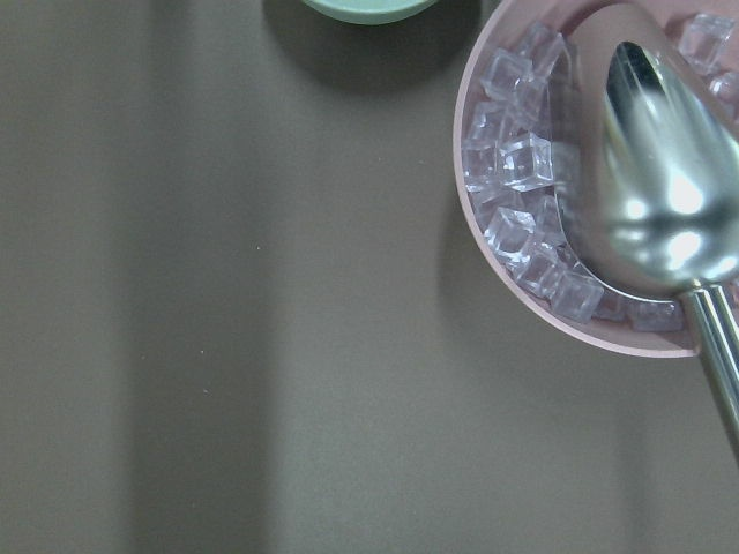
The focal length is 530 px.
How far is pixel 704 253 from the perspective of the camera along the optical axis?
238mm

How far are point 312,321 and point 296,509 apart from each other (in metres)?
0.122

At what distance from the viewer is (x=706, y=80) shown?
290 millimetres

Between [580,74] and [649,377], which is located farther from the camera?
[649,377]

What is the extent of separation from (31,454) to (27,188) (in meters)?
0.170

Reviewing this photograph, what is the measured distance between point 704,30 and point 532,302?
0.181m

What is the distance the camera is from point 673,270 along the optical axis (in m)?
0.243

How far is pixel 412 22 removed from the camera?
0.335 metres

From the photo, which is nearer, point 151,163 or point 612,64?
point 612,64

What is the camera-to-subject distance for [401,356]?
1.124ft

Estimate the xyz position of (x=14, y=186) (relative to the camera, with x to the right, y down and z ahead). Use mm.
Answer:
(-225, -56, 336)

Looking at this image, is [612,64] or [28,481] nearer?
[612,64]

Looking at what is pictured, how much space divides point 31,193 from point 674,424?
437mm

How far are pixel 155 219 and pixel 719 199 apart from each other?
308 millimetres

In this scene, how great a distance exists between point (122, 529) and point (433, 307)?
0.246 meters

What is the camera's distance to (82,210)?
33.7 cm

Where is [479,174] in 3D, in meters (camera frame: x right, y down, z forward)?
(0.057, -0.053, 0.279)

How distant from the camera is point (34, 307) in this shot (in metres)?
0.338

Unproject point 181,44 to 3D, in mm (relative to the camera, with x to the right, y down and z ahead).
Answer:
(-118, -145, 334)

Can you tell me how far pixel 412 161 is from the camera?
1.110ft

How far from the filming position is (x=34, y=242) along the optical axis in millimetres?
337
